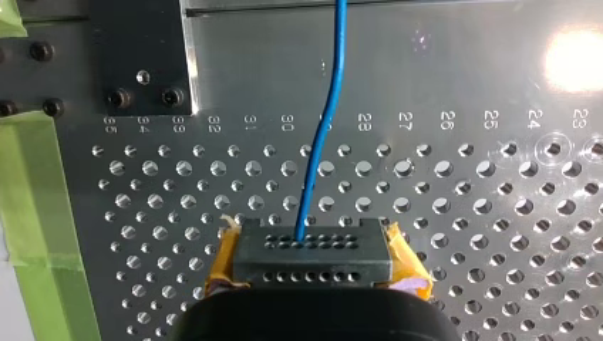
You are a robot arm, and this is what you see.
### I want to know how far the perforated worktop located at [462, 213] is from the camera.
Estimated at 22.5 centimeters.

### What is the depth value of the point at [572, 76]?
About 19.7 centimeters from the camera.

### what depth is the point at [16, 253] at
I'd estimate 27.5 centimeters.

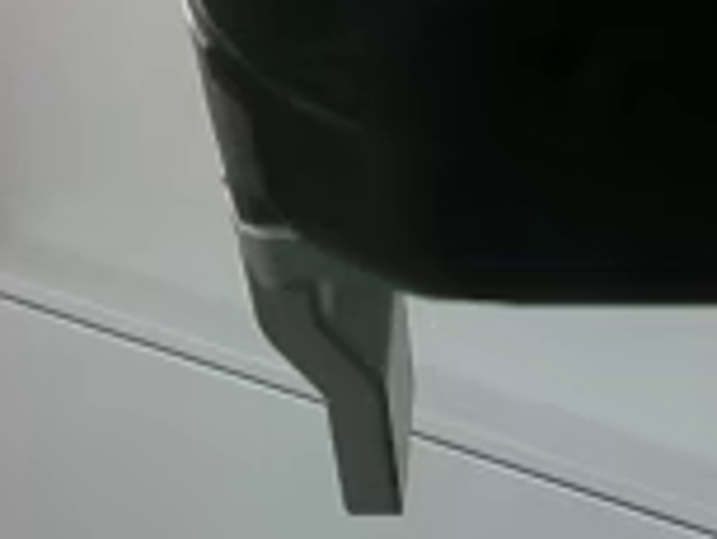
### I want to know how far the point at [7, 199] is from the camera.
Estimated at 178.7 centimeters.

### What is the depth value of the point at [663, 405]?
About 143.9 centimeters from the camera.

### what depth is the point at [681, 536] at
I'd estimate 117.1 centimeters.

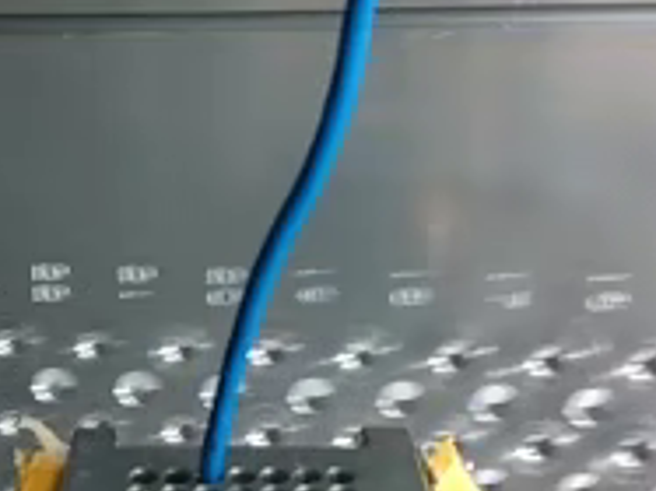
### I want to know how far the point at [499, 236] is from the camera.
Estimated at 22.4 centimeters.

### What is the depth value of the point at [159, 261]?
About 22.9 centimeters from the camera.

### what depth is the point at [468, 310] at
I'd estimate 22.8 centimeters.

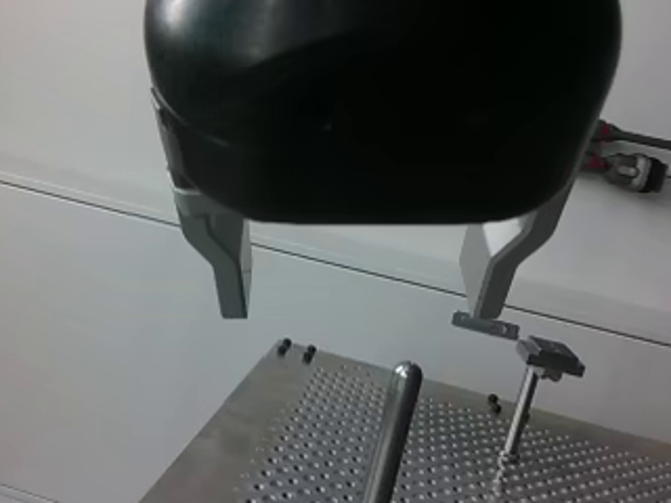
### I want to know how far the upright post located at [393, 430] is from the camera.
Estimated at 24.8 centimeters.

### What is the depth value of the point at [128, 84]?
About 147.2 centimeters from the camera.

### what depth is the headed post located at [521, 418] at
I'd estimate 56.6 centimeters.

